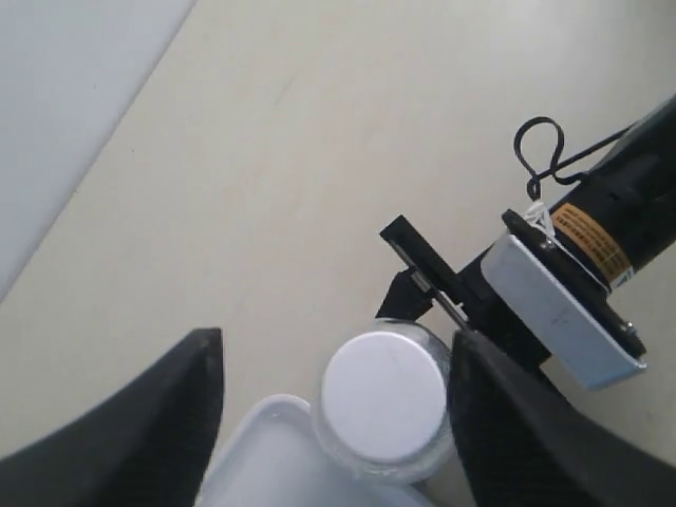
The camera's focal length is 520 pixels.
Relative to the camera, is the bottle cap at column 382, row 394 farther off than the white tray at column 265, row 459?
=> No.
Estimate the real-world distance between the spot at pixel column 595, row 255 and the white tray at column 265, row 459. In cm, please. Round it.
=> 26cm.
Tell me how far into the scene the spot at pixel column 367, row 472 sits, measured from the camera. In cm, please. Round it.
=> 16cm.
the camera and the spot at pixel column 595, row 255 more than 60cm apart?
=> No.
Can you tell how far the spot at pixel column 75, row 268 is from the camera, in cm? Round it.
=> 45cm.
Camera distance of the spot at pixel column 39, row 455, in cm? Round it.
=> 7cm.
